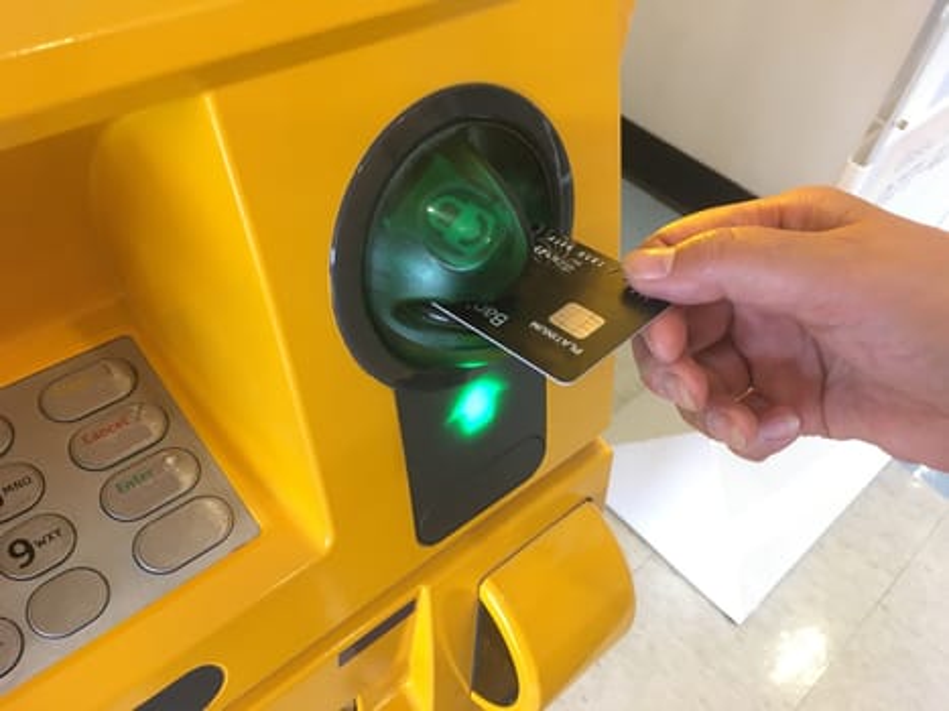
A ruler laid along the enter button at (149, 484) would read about 3.2 cm.
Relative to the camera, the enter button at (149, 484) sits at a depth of 39.6 cm.
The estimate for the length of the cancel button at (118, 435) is 3.2 cm.
